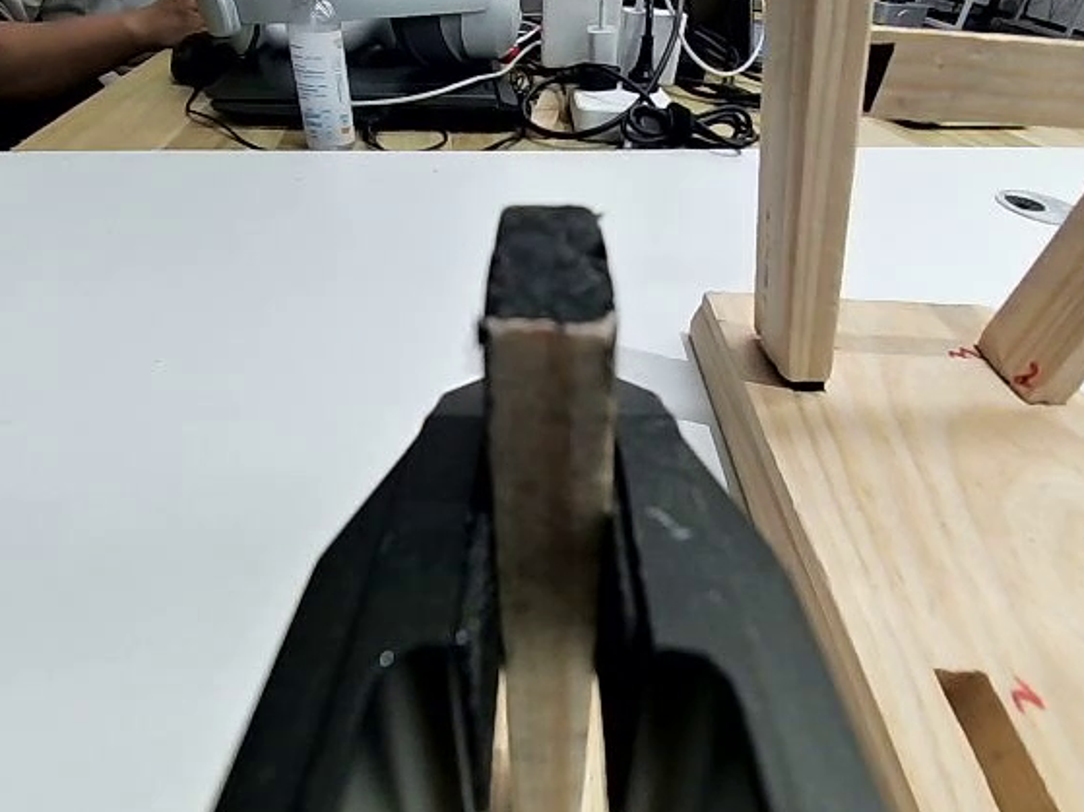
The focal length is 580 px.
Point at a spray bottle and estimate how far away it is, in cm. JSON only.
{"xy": [315, 33], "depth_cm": 43.5}
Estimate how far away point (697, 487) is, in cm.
6.5
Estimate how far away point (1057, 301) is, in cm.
20.3
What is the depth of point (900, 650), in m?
0.136
